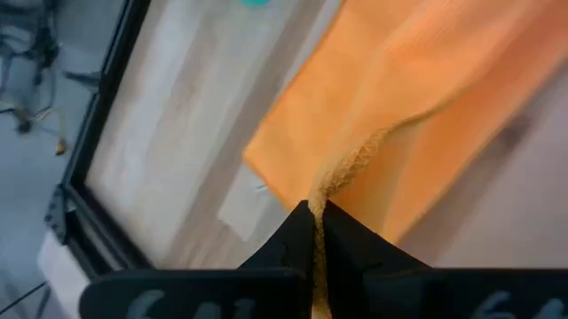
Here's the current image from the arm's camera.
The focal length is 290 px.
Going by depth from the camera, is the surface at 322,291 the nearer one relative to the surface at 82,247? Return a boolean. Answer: True
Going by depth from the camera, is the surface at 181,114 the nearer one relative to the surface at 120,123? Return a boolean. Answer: True
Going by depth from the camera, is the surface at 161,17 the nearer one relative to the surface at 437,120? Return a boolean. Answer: False
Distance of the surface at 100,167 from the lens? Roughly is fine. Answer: ~387 millimeters
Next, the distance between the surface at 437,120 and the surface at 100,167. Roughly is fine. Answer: ~405 millimeters
